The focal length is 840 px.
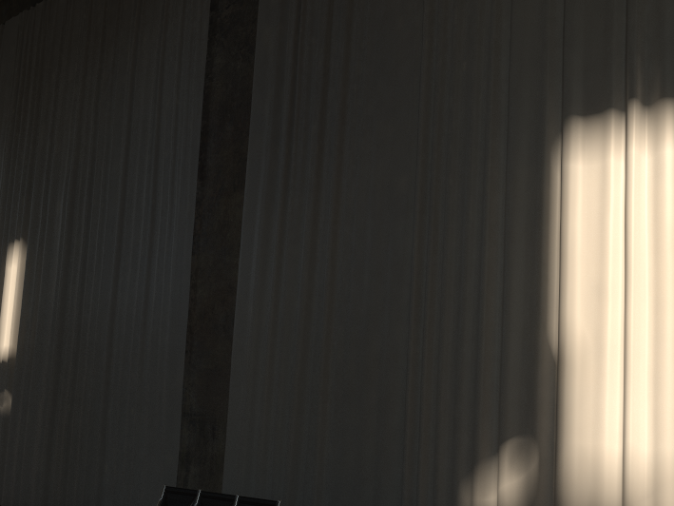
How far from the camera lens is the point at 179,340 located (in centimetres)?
1069

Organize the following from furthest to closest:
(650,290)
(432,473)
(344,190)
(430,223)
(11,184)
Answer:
1. (11,184)
2. (344,190)
3. (430,223)
4. (432,473)
5. (650,290)

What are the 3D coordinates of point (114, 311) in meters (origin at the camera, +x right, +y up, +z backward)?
(-3.15, -0.82, -11.66)

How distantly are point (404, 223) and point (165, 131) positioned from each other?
14.6ft

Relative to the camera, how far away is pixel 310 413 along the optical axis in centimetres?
902

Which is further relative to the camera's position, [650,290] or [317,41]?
[317,41]

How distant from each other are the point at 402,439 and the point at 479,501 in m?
1.07

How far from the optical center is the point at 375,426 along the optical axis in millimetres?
8448

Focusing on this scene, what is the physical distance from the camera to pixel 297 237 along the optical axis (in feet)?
31.7

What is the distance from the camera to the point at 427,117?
8.81m

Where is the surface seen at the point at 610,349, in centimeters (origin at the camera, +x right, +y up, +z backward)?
(228, -81, -708)

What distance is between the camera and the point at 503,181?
816 centimetres

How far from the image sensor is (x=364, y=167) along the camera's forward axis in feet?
30.2

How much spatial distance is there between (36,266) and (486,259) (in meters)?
8.12

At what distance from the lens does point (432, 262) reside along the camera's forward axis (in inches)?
329

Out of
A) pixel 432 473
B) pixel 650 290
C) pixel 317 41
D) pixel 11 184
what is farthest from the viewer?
pixel 11 184

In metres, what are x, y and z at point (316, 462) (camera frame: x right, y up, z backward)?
(-0.22, -2.23, -8.75)

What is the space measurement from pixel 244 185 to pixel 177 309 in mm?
1830

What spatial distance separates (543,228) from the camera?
7676mm

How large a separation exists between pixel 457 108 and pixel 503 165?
2.67 ft

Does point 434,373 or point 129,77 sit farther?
point 129,77

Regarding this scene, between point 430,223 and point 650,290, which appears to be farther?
point 430,223

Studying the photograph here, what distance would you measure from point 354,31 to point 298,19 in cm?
94
